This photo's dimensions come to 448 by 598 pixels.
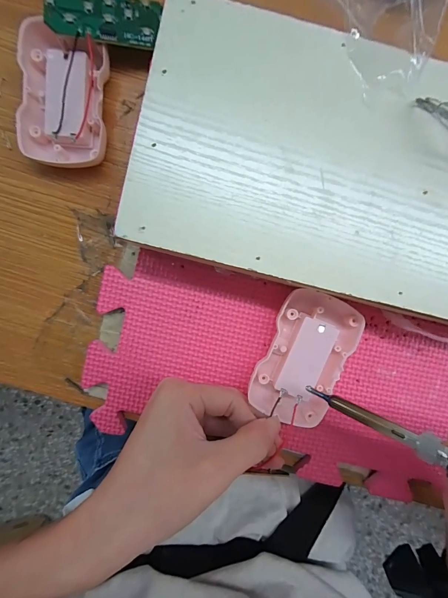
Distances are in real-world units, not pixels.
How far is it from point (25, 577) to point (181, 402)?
9.8 cm

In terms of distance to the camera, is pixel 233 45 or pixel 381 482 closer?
pixel 233 45

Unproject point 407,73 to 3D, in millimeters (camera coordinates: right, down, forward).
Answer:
(95, -118, 148)

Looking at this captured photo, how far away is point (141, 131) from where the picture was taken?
0.493ft

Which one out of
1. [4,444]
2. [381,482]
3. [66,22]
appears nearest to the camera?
[66,22]

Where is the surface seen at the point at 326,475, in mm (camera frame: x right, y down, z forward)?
(76, 132, 211)

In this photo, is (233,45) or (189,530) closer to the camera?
(233,45)

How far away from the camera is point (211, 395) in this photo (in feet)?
0.56

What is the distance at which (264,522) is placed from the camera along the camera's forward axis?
0.720 feet

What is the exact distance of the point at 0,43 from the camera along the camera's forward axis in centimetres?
19.7

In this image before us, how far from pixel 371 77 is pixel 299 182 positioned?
0.07m

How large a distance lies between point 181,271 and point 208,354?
6.3 centimetres

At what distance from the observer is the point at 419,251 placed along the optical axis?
15.8cm

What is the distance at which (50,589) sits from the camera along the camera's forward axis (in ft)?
0.41

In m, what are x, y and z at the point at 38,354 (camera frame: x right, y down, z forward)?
(-0.138, 0.041, 0.211)

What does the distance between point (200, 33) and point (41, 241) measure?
0.546 feet

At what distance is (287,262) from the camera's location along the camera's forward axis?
15.7 centimetres

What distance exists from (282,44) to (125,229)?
0.13 metres

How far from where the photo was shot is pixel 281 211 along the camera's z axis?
0.15 m

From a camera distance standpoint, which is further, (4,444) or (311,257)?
(4,444)

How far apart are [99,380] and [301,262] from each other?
16.2cm

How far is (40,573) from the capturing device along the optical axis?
0.414 ft

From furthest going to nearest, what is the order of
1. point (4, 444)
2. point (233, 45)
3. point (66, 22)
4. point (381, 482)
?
1. point (4, 444)
2. point (381, 482)
3. point (66, 22)
4. point (233, 45)
